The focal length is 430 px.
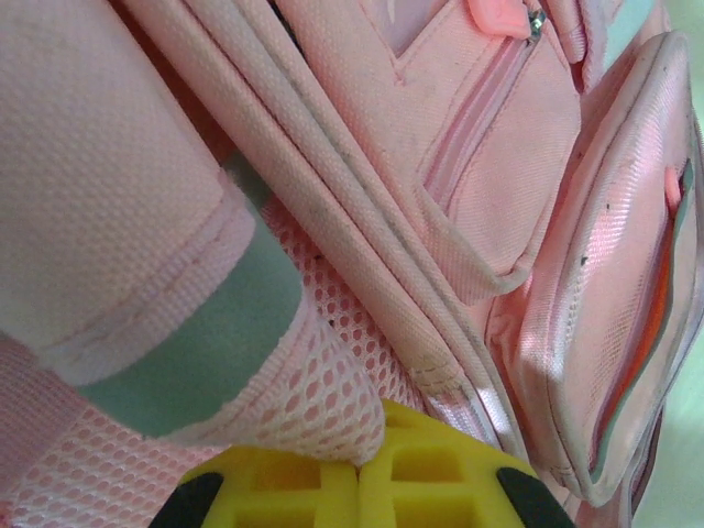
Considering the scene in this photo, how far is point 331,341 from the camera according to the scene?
6.4 cm

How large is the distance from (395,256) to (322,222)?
1.7 centimetres

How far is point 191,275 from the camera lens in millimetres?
51

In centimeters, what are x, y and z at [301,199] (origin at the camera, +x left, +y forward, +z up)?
(0.9, 7.8, 1.1)

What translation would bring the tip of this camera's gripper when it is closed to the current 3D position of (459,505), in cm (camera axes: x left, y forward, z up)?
(-1.3, -3.5, 0.2)

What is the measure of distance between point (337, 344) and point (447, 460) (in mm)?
27

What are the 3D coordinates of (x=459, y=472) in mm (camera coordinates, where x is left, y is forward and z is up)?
(-16, 65, -32)

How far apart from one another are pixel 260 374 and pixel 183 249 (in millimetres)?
18

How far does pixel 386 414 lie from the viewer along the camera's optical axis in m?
0.083

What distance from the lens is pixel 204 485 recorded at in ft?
0.198

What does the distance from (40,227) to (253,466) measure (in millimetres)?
44

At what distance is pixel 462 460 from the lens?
0.067 meters

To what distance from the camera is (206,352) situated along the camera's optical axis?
52mm

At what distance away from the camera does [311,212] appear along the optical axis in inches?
3.14

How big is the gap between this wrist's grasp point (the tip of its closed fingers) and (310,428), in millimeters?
37

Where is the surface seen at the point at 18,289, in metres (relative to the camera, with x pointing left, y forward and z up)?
(0.037, 0.048, -0.003)

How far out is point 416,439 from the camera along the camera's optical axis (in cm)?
7.3

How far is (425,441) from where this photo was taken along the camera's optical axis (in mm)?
72
